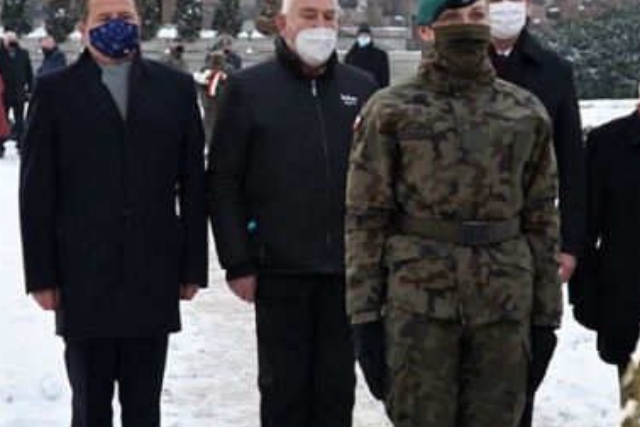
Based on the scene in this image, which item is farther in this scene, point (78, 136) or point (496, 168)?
point (78, 136)

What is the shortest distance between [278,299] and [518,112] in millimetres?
1753

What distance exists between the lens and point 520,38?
6.72m

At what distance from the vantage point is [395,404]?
5.07 metres

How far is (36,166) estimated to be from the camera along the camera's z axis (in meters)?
6.46

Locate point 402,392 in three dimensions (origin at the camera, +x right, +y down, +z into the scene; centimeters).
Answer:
(24, 53, 503)

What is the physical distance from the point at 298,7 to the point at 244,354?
14.6 ft

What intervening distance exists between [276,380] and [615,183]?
1.50 metres

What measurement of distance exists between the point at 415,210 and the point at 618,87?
27.7 m

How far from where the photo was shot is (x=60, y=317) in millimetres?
6437

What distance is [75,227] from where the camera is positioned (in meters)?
6.44

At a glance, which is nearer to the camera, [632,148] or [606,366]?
[632,148]

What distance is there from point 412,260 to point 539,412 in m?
4.04

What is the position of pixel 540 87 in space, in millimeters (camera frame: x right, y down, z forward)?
(869, -496, 6635)

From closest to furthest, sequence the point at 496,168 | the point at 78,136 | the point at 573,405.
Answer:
1. the point at 496,168
2. the point at 78,136
3. the point at 573,405

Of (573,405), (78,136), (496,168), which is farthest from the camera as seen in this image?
(573,405)

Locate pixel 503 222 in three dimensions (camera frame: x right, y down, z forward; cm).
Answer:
(55, 3, 507)

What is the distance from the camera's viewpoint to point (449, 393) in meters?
5.04

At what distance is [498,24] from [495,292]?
6.24 feet

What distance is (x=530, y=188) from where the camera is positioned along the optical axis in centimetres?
519

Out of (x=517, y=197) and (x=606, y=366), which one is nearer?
(x=517, y=197)

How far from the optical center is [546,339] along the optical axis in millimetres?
5238

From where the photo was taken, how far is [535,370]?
546cm
